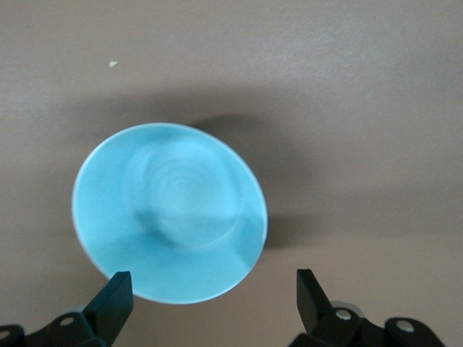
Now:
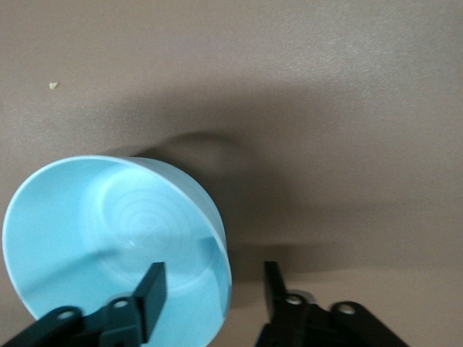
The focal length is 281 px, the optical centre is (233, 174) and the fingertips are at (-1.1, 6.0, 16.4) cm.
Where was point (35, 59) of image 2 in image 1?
[100, 40]
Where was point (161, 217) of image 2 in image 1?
[197, 184]
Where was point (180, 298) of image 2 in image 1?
[206, 253]
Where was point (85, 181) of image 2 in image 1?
[135, 149]
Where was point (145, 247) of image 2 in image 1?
[179, 209]
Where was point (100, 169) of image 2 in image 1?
[151, 139]
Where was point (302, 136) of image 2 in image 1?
[320, 124]
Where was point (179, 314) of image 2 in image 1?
[207, 265]
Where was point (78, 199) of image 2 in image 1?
[125, 164]
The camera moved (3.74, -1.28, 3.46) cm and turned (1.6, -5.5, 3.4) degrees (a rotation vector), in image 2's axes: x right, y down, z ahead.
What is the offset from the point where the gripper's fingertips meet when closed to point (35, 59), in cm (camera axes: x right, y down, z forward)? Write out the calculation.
Same point in image 1: (100, 40)
Lens distortion: small
Corrected for the turn = (100, 40) rotated by (-1.6, 5.5, -3.4) degrees = (126, 62)
Shift in x = 126 - 35 = 91 px
Pixels from centre = 126 - 233 = -107 px
Depth = (focal length * move right - pixels from centre * move ahead) / shift = (281 * 3.74 - (-107) * 3.46) / 91 = (1050.94 - (-370.22)) / 91 = 1421.16 / 91 = 15.6 cm
Right of the camera: about -11.2 cm
Down from the camera: about -6.5 cm
From the fingertips = (right, down, depth) - fingertips = (-11.2, -6.5, 15.6) - (-1.1, 6.0, 16.4) = (-10.1, -12.5, -0.8) cm
Is that point where the fingertips would close? no
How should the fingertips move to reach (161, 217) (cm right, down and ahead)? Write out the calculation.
Same point in image 1: (197, 184)
Lens distortion: small
Corrected for the turn = (197, 184) rotated by (-1.6, 5.5, -3.4) degrees = (225, 193)
Shift in x = 225 - 161 = 64 px
Pixels from centre = 225 - 233 = -8 px
Depth = (focal length * move right - pixels from centre * move ahead) / shift = (281 * 3.74 - (-8) * 3.46) / 64 = (1050.94 - (-27.68)) / 64 = 1078.62 / 64 = 16.9 cm
Right of the camera = (x - centre x) * depth / focal length = (161 - 233) * 16.9 / 281 = -4.3 cm
Down from the camera = (y - centre y) * depth / focal length = (217 - 174) * 16.9 / 281 = 2.6 cm
From the fingertips = (right, down, depth) - fingertips = (-4.3, 2.6, 16.9) - (-1.1, 6.0, 16.4) = (-3.2, -3.4, 0.5) cm
Is that point where the fingertips would close? no
